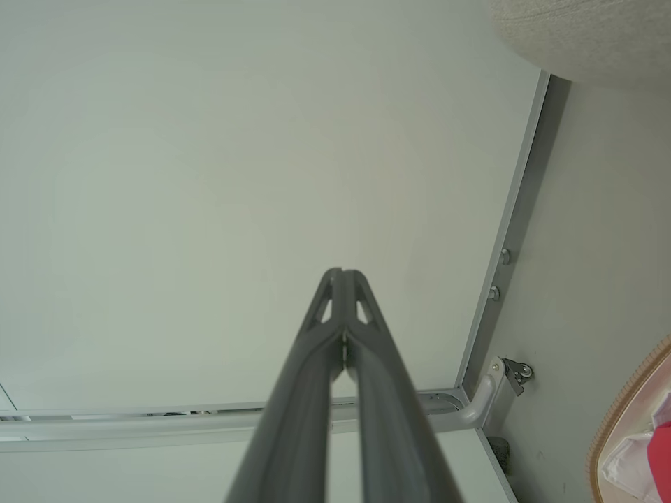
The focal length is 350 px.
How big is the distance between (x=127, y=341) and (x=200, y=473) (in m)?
0.328

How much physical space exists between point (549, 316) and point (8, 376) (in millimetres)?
1204

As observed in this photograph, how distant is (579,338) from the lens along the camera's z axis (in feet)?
1.962

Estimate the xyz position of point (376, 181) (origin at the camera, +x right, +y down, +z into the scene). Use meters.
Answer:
(0.078, -0.132, 0.643)

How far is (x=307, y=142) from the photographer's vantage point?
600mm

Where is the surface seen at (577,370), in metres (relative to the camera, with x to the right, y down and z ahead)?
(0.432, 0.213, 0.603)

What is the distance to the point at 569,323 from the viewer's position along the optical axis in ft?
2.045

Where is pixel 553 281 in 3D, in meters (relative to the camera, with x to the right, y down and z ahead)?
(0.424, 0.058, 0.661)

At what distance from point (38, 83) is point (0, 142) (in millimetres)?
125

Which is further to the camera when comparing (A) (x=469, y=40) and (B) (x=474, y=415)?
(B) (x=474, y=415)

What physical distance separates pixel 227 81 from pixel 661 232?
671 millimetres

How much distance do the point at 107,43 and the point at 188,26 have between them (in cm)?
12.5

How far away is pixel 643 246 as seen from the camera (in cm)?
48.0

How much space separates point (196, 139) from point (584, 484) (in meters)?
0.903

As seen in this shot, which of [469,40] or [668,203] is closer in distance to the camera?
[668,203]

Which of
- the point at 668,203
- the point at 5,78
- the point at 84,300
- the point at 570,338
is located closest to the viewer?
the point at 668,203

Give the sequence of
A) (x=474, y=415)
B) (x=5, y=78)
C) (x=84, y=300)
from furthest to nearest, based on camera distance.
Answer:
(x=474, y=415)
(x=84, y=300)
(x=5, y=78)

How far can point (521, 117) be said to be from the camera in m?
0.607

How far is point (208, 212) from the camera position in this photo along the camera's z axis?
63.7 cm

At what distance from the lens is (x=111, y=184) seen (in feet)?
1.942

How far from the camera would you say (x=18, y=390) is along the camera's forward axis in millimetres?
785

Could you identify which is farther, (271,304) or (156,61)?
(271,304)

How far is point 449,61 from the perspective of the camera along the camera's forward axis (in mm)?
556
